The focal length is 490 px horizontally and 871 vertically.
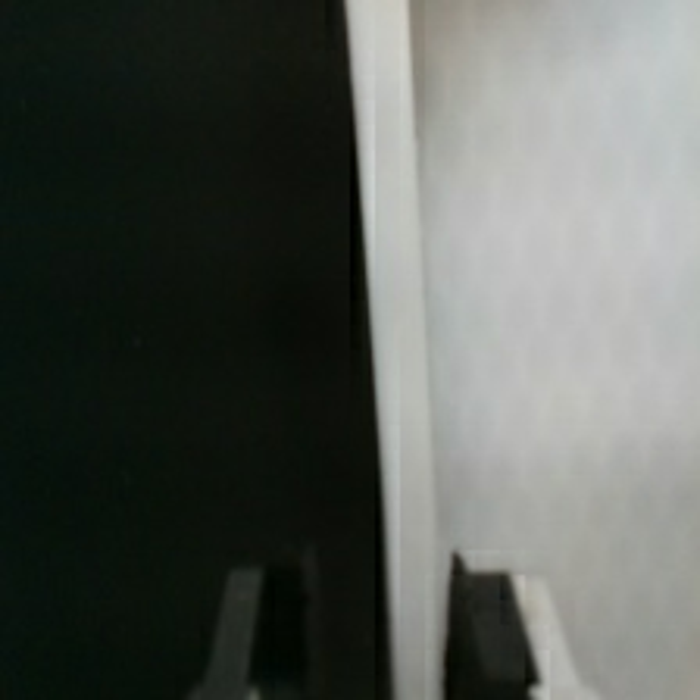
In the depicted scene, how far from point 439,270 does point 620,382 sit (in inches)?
1.30

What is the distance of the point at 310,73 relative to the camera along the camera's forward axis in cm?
8.6

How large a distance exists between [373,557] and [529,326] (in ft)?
0.130

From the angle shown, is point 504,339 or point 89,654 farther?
point 89,654

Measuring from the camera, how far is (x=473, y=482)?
3.64 inches

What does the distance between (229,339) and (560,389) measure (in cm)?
6.2

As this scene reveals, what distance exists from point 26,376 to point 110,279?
2.5 centimetres

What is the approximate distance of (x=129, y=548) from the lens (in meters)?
0.109

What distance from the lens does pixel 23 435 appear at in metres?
0.108

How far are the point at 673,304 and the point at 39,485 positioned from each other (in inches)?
5.02

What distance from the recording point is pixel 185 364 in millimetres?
99

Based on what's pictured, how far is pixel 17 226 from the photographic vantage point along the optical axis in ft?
0.325

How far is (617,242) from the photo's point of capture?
82 mm

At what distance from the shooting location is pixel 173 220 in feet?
0.309

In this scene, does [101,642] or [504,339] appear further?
[101,642]

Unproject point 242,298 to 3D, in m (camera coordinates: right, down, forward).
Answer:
(-0.022, -0.005, 0.095)

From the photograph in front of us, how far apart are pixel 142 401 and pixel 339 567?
0.045 m

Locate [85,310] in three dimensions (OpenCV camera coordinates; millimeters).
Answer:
(-54, -4, 100)

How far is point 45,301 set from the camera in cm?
10.1

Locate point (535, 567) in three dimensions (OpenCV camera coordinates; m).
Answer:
(0.034, 0.024, 0.094)
